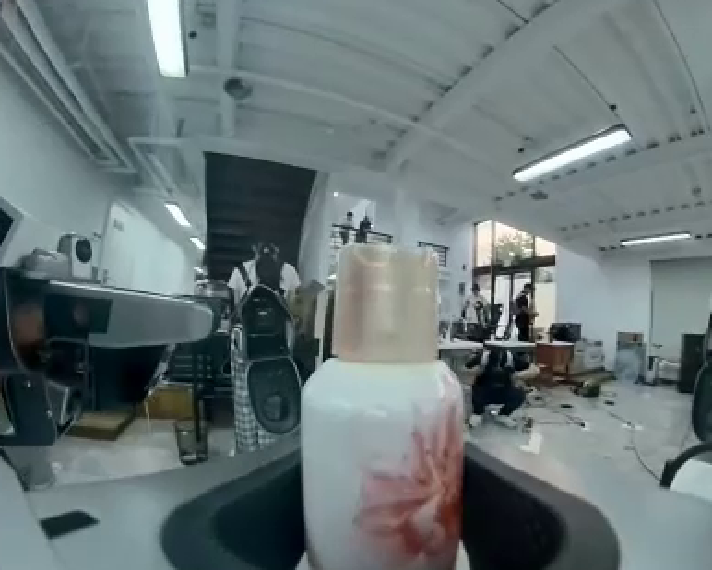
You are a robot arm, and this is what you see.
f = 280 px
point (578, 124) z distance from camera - 188 centimeters
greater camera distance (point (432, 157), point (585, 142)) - point (432, 157)
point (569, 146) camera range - 183 centimeters
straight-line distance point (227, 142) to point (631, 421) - 530 centimeters
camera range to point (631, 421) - 202 centimeters
